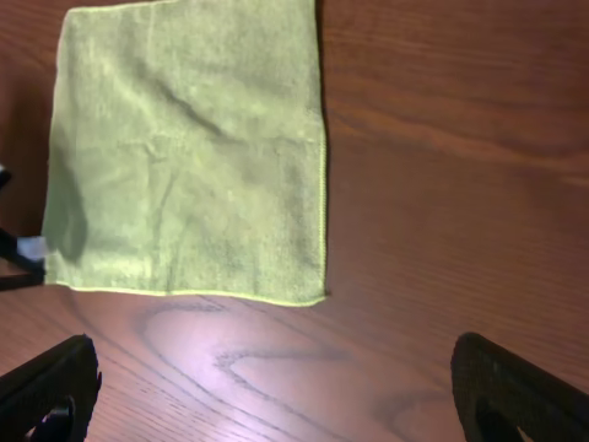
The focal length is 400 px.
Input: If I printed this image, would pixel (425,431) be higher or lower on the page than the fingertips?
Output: lower
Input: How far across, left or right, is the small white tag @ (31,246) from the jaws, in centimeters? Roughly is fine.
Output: left 25 centimeters
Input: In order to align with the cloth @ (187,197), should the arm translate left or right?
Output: left
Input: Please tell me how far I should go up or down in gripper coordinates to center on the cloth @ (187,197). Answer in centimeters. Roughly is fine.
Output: down 7 centimeters
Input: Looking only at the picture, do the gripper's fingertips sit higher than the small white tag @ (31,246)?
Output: no
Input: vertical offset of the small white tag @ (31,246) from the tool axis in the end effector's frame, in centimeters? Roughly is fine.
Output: down 12 centimeters
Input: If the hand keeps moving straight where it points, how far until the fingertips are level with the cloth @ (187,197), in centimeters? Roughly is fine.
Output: roughly 28 centimeters
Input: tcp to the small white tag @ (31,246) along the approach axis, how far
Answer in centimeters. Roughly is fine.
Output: roughly 28 centimeters
